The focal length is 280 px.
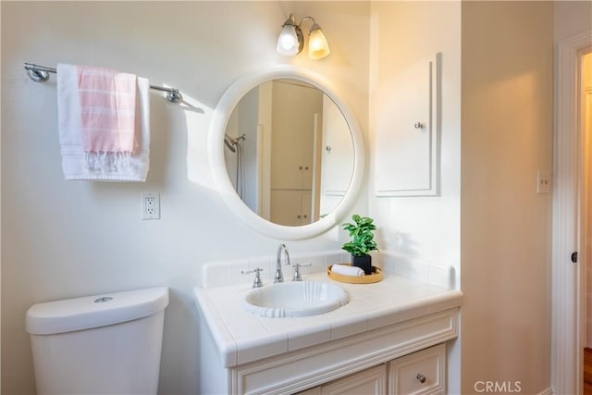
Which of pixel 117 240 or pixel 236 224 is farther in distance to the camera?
pixel 236 224

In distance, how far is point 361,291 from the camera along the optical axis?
120cm

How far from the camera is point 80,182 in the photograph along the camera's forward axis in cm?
106

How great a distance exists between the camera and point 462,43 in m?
1.19

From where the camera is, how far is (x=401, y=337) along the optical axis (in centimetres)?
105

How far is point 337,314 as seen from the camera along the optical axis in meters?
0.96

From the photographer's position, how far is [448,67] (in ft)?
4.04

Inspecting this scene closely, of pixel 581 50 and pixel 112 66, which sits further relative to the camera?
pixel 581 50

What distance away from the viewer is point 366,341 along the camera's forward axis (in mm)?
980

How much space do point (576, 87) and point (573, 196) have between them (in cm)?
59

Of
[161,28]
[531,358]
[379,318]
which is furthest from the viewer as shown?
[531,358]

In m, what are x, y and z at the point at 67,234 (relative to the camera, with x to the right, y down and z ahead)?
(-0.85, 0.14, 1.05)

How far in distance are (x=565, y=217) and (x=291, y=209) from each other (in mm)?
1482

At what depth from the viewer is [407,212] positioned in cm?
141

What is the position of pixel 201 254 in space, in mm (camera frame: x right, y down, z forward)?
(-423, 256, 1250)

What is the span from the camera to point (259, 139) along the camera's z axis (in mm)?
1387

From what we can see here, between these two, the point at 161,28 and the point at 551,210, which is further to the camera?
the point at 551,210

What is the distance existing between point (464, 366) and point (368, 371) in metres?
0.52

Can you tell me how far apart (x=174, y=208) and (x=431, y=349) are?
1235 mm

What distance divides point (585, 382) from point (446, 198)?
1.85 metres

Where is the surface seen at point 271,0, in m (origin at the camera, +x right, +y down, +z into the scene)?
(-0.12, -0.98, 1.39)

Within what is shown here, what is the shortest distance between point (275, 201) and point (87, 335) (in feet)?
2.89

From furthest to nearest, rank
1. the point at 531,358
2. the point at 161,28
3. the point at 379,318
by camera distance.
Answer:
the point at 531,358
the point at 161,28
the point at 379,318
